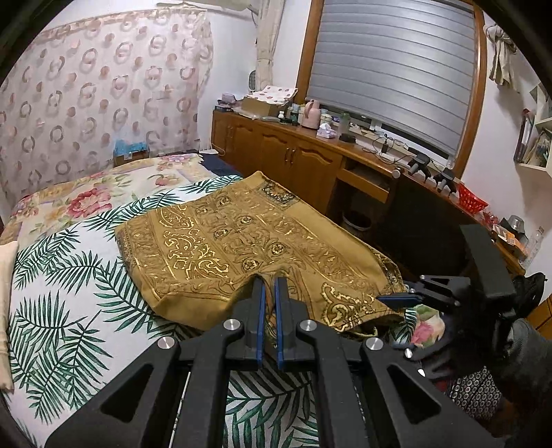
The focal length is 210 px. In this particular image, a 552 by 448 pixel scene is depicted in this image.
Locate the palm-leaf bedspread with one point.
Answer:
[62, 310]

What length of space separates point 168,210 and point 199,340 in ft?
0.928

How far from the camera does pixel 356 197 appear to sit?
4.827ft

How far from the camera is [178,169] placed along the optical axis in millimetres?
1131

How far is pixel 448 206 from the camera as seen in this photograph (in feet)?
1.641

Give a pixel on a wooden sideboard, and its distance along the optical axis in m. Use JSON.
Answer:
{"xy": [311, 159], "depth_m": 1.306}

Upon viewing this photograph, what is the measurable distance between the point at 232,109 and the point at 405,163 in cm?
151.8

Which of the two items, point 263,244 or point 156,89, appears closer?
point 263,244

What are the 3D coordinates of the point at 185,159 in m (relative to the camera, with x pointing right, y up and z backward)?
(-0.550, 0.477, -1.252)

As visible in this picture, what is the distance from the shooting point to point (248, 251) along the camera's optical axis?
0.272m

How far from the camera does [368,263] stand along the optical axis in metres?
0.253

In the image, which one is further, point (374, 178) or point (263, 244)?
point (374, 178)

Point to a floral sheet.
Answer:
[86, 200]

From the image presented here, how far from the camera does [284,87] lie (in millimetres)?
1653

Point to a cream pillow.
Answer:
[7, 276]

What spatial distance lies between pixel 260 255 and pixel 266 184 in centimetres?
16.9

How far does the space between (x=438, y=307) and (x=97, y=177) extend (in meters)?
1.479

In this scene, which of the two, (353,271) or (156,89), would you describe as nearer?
(353,271)

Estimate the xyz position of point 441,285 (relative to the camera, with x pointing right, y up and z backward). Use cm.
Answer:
(17.6, -5.3, -16.4)

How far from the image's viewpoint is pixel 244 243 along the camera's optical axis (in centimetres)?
28.0

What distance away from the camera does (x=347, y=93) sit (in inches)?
52.79
